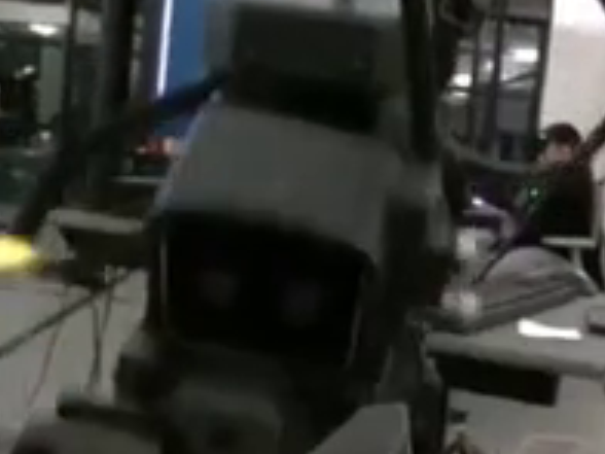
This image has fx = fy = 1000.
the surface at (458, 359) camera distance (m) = 1.124
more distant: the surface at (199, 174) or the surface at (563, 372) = surface at (563, 372)
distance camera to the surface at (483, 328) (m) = 1.209
